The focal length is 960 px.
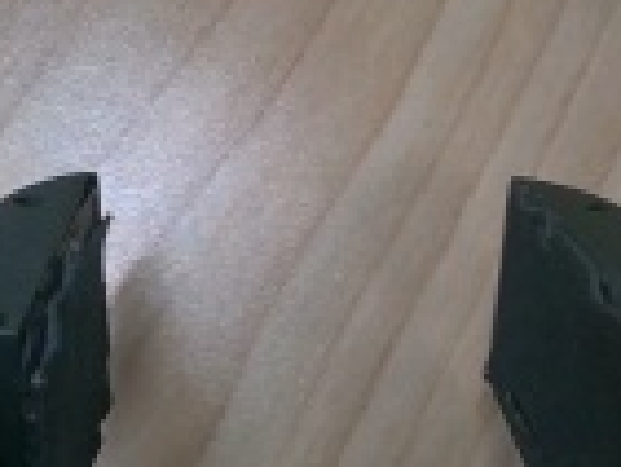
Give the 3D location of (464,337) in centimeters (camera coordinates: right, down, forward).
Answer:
(1.9, 1.3, 12.3)

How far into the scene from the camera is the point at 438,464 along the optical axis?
119mm

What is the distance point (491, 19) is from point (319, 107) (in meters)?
0.03

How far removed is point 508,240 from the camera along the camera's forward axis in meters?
0.10

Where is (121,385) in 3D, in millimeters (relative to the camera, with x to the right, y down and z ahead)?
(-24, 19, 119)

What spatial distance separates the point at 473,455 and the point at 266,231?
38 mm

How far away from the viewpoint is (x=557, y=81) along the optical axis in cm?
13.1

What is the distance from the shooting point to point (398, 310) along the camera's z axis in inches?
4.84

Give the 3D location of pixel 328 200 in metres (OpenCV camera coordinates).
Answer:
(0.002, -0.004, 0.126)

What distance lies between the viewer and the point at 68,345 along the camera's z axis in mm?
87

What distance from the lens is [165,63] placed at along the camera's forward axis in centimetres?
12.9

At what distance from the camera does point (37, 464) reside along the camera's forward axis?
0.08 m

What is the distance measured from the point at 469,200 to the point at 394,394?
0.03 meters

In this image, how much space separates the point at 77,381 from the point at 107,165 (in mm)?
43

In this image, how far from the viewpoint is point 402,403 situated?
12.0 cm

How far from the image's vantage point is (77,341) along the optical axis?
9.0 centimetres

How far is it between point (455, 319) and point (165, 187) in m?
0.04
